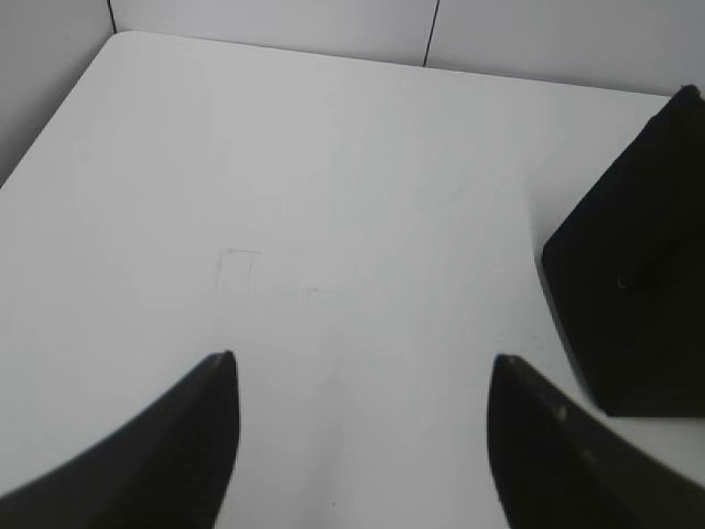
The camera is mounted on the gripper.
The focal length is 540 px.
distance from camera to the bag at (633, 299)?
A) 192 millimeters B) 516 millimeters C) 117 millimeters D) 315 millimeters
D
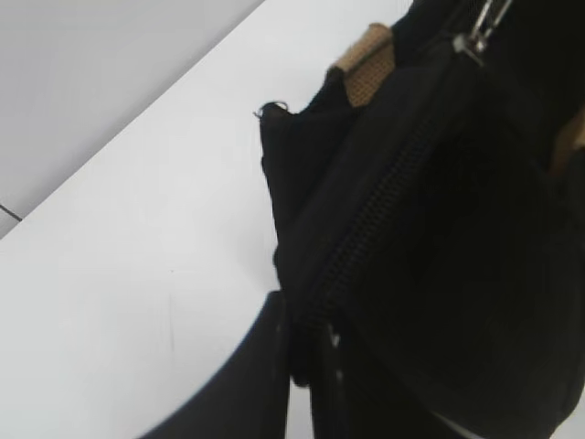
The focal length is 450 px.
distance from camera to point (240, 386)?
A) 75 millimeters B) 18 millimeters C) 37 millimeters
A
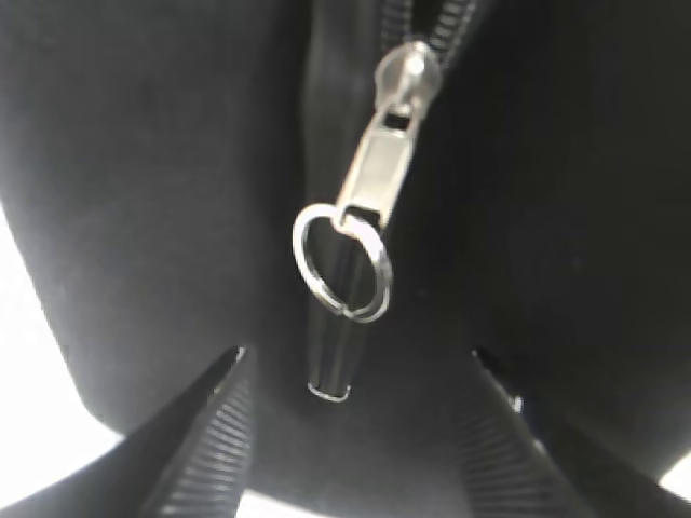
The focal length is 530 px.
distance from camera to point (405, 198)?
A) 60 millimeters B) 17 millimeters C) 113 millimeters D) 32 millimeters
C
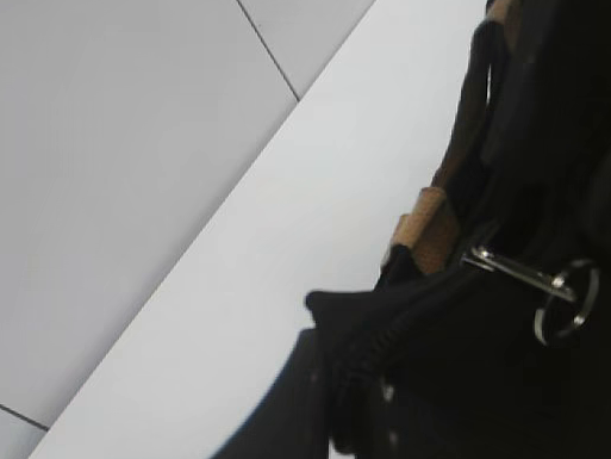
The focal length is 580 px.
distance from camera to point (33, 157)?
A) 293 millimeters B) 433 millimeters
B
